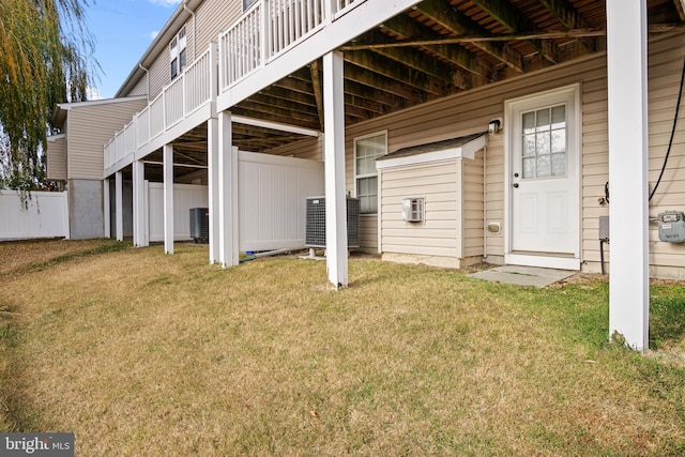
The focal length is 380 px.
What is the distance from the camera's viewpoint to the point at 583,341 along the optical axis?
7.25 feet

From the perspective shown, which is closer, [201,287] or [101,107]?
[201,287]

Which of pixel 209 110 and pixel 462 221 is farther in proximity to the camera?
pixel 209 110

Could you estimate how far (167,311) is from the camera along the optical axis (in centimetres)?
375

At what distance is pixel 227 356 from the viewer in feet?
8.58

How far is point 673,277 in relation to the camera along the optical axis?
11.7ft

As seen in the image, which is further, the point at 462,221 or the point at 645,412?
the point at 462,221

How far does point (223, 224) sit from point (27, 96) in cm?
338

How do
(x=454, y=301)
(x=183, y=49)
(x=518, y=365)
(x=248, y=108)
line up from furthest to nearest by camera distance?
(x=183, y=49)
(x=248, y=108)
(x=454, y=301)
(x=518, y=365)

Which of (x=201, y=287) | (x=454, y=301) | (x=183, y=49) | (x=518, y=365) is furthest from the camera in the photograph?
(x=183, y=49)

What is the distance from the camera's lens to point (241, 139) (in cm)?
837

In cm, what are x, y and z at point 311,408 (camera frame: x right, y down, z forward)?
(-16, 92, 194)

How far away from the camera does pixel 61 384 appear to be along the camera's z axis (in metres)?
2.45

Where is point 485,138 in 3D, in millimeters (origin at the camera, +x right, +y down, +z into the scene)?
(1851, -1165, 4918)

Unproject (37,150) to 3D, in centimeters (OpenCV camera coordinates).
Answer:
(-577, -148, 720)

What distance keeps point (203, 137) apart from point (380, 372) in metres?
7.14

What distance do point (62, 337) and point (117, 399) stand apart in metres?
1.61

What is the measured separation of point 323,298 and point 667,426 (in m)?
2.49

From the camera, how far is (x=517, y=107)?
4.74 metres

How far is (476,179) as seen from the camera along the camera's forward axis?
15.8 ft

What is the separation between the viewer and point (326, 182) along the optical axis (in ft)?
12.9

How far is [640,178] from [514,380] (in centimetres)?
125

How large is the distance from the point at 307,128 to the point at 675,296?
589cm
